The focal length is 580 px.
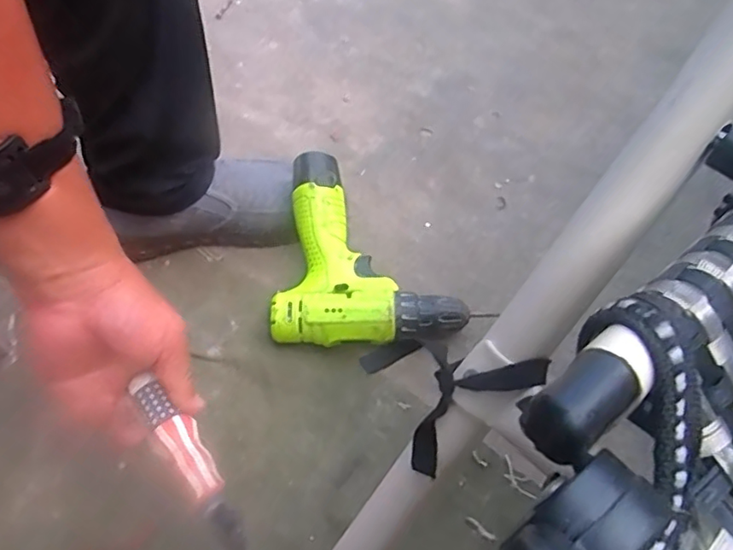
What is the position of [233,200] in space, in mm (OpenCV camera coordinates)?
(-133, -75, 577)

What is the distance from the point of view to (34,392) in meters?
0.545

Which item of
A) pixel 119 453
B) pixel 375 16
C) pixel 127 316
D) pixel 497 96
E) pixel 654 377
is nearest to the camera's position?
pixel 654 377

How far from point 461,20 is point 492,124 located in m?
0.209

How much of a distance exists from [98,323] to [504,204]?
436 mm

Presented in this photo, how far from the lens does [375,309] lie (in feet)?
1.698

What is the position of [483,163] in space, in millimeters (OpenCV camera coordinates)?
(136, -130, 677)

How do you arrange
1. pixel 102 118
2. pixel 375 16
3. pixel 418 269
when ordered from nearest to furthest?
pixel 102 118 < pixel 418 269 < pixel 375 16

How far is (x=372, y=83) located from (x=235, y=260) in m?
0.318

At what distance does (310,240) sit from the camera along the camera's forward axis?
0.551 metres

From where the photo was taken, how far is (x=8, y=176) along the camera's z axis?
304 mm

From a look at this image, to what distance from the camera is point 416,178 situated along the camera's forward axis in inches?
26.41

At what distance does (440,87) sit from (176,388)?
0.540 m

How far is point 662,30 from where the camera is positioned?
753 millimetres

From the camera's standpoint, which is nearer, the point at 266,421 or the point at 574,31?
the point at 266,421

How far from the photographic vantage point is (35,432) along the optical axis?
51.9 cm

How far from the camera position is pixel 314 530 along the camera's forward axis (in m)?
0.460

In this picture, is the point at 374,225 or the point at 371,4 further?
the point at 371,4

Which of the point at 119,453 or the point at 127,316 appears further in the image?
the point at 119,453

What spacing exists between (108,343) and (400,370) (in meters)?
0.263

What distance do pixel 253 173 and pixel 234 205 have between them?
0.054 m

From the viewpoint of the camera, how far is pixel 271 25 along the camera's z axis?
2.753ft

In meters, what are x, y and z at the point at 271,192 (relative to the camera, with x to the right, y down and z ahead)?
(-0.099, -0.086, 0.604)
